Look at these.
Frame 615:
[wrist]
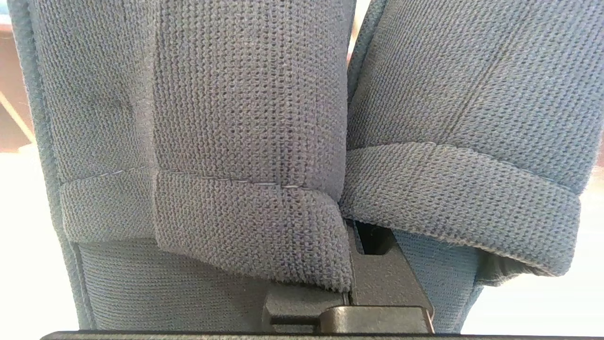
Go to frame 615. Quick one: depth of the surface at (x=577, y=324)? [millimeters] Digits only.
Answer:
736
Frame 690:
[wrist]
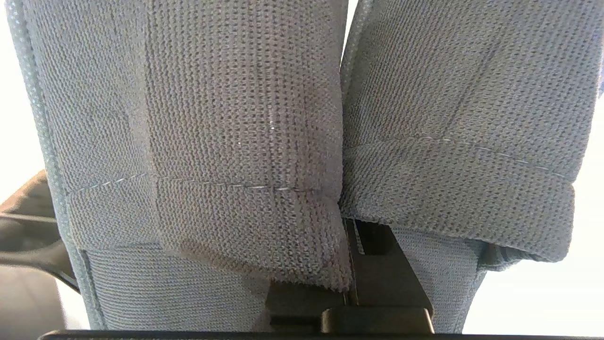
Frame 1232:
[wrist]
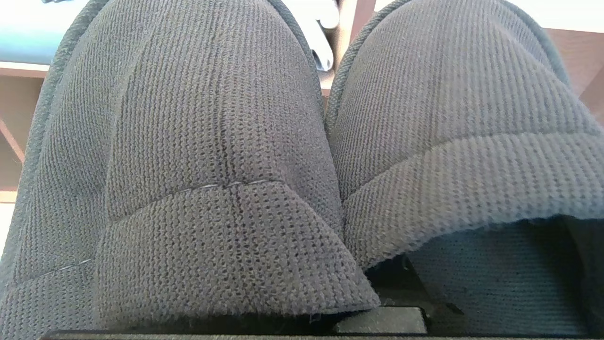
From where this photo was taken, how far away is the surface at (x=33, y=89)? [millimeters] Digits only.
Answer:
807
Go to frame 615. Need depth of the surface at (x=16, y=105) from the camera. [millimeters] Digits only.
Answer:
729
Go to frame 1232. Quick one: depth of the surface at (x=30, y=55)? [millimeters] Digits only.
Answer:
648
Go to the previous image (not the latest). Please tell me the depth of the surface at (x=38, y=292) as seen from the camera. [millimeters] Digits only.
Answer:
252
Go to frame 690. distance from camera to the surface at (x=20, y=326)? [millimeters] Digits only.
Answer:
267
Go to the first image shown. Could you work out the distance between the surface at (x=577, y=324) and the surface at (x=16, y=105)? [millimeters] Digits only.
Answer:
1462
